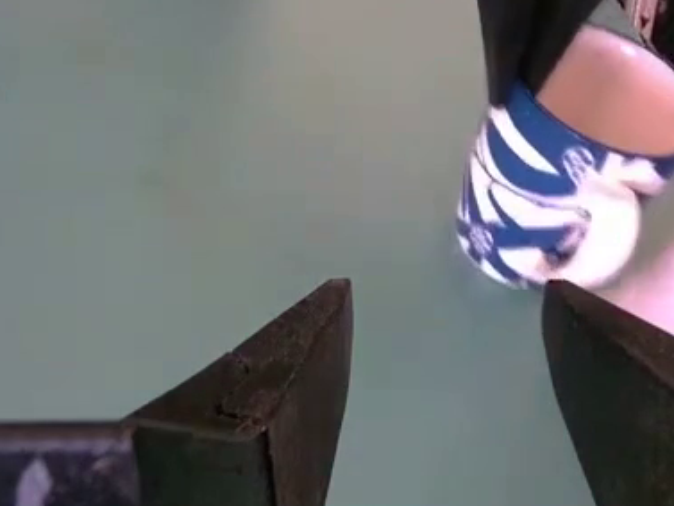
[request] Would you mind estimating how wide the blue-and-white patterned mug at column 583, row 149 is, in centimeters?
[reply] Approx. 6.7 centimeters
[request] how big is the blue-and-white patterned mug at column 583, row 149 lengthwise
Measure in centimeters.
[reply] Approx. 11.9 centimeters
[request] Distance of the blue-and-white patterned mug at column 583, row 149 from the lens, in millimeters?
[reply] Approx. 201 millimeters
